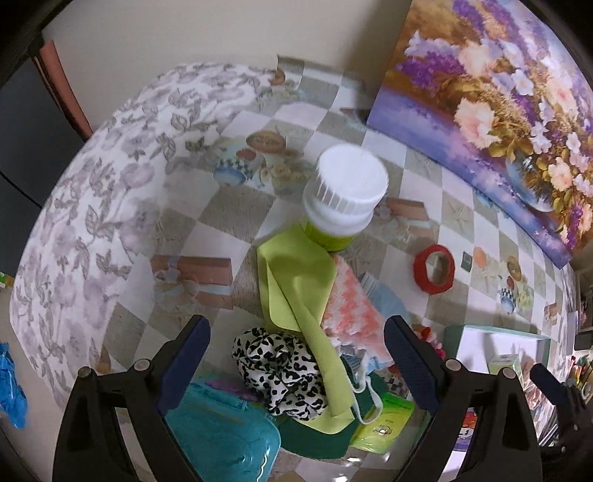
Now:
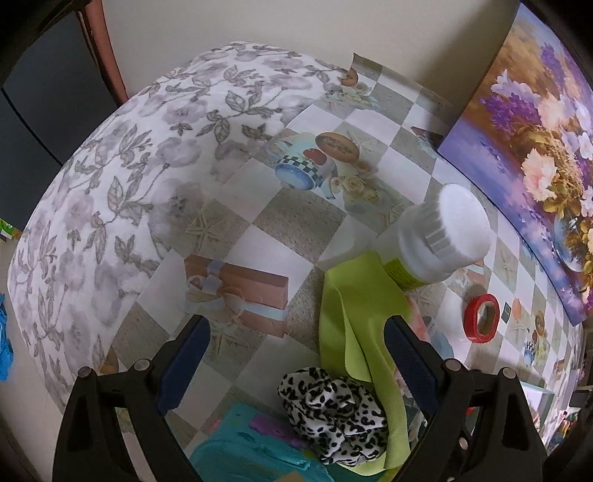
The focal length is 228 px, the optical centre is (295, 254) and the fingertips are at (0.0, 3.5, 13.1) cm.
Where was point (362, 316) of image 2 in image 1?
[289, 276]
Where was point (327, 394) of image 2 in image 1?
[265, 347]
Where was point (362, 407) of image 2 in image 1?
[294, 354]
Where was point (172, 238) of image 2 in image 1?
[139, 245]
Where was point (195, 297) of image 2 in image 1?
[161, 288]
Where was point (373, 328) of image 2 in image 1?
[297, 284]
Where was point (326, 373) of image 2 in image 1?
[265, 330]
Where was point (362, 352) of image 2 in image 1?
[289, 306]
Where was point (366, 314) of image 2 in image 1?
[292, 275]
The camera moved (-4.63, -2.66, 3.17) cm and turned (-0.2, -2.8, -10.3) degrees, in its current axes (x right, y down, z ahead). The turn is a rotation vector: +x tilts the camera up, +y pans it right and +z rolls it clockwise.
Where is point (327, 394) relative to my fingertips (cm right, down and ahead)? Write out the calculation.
Same point in image 1: (265, 347)
Lens distortion: too large to triangulate
Depth ≈ 12.3 cm
Right of the camera ≈ 2.0 cm
Down from the camera ≈ 8.8 cm
Offset = (right, down, depth) - fingertips = (2.0, 8.8, 12.3) - (0.0, 3.5, 13.1) = (2.0, 5.3, -0.8) cm
Between the fingers? no
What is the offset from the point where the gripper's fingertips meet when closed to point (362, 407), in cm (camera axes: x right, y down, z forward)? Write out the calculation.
Same point in image 1: (294, 354)
Lens distortion: too large to triangulate
Depth ≈ 11.1 cm
Right of the camera ≈ 4.0 cm
Down from the camera ≈ 9.2 cm
Offset = (right, down, depth) - fingertips = (4.0, 9.2, 11.1) - (0.0, 3.5, 13.1) = (4.0, 5.7, -2.0) cm
Between the fingers? no
